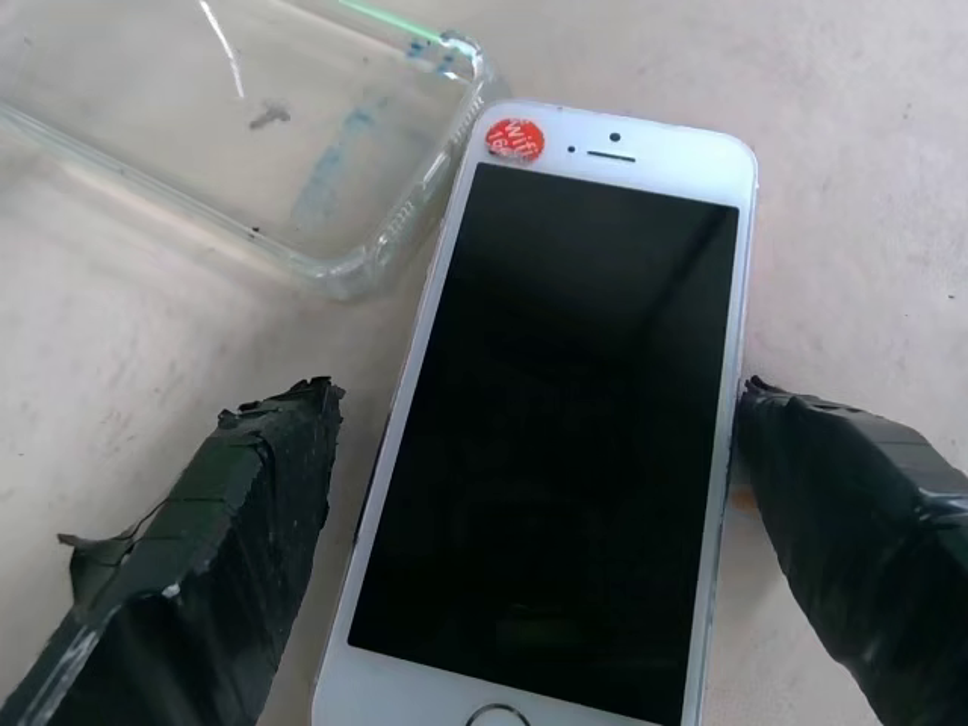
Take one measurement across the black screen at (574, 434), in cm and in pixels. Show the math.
Physical size ≈ 8.6 cm
Edge pixels: (512, 685), (635, 191)
Apparent size = √((635 - 512)² + (685 - 191)²) = 509 px
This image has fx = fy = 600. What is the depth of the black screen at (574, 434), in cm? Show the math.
Depth = focal length × physical size / apparent size = 600 × 8.6 / 509 = 10.1 cm
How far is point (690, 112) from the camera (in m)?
0.128
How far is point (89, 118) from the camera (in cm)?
13.0
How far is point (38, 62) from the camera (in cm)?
13.4
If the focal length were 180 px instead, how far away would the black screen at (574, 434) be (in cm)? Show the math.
Depth = focal length × physical size / apparent size = 180 × 8.6 / 509 = 3.0 cm
